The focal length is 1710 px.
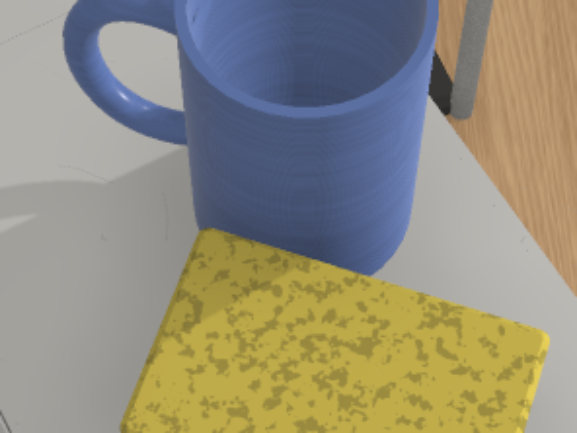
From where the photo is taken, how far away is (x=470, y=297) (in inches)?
19.83

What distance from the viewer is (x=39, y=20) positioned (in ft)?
1.795

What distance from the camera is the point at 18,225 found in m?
0.514

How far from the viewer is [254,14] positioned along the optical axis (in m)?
0.478

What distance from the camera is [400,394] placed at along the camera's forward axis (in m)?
0.452

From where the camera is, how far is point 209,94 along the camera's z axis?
42.2cm

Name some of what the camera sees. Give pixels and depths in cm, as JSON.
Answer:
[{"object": "mug", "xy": [295, 43], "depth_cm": 49.8}, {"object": "sponge", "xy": [336, 406], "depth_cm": 45.1}]

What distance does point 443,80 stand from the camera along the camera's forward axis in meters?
1.038
